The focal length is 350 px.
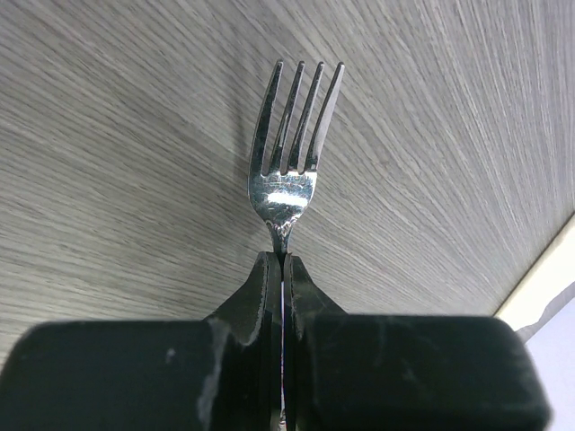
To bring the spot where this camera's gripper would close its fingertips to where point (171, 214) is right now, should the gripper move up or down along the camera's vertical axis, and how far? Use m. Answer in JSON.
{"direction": "up", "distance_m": 0.019}

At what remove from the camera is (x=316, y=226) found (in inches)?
7.00

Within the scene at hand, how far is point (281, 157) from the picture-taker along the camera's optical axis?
0.428 feet

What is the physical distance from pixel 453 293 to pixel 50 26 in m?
0.344

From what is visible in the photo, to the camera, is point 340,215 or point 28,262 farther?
point 340,215

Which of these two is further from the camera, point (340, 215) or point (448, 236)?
point (448, 236)

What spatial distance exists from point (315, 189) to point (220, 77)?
0.068 meters

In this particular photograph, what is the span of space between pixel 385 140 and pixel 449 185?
0.077 m

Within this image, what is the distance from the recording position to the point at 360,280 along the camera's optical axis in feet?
0.752

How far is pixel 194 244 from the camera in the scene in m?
0.146

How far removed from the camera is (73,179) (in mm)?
108

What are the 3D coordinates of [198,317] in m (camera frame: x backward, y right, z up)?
(-0.172, -0.044, -0.049)

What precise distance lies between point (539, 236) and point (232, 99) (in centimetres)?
37.6

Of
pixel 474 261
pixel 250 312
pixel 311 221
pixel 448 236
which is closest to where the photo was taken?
pixel 250 312

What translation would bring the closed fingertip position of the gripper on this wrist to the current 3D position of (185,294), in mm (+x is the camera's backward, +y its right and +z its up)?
(-9, -43, -16)

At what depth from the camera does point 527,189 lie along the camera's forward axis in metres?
0.283

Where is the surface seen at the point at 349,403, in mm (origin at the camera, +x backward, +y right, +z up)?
(-29, 5, -16)

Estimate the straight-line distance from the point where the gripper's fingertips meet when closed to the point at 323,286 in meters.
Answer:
0.071

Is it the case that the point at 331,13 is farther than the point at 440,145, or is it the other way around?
the point at 440,145

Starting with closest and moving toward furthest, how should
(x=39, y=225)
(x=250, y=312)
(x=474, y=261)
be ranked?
(x=250, y=312), (x=39, y=225), (x=474, y=261)

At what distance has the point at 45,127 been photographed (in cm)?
9.7

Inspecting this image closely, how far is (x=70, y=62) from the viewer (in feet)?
0.301

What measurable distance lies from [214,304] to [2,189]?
0.327ft

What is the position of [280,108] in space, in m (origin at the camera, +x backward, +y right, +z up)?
(-0.130, -0.003, 0.040)

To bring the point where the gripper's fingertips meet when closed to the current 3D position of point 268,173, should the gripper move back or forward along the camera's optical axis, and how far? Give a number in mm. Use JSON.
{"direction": "back", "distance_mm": 18}

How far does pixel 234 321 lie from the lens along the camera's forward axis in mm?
77

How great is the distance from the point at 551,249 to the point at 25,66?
0.487 m
